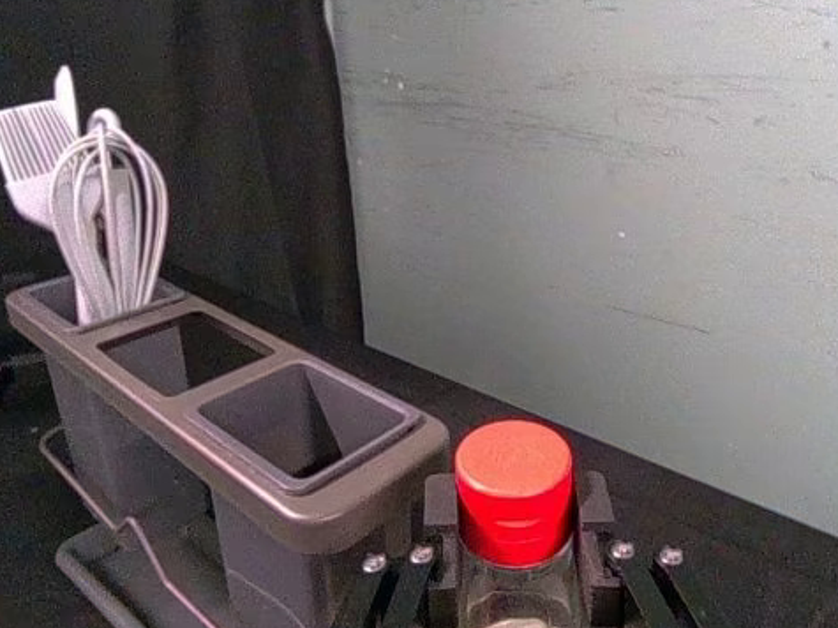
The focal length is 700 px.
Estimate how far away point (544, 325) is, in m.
0.862
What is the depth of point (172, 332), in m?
0.300
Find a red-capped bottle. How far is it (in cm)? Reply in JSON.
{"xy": [517, 595], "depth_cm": 14.3}
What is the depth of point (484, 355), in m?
0.942
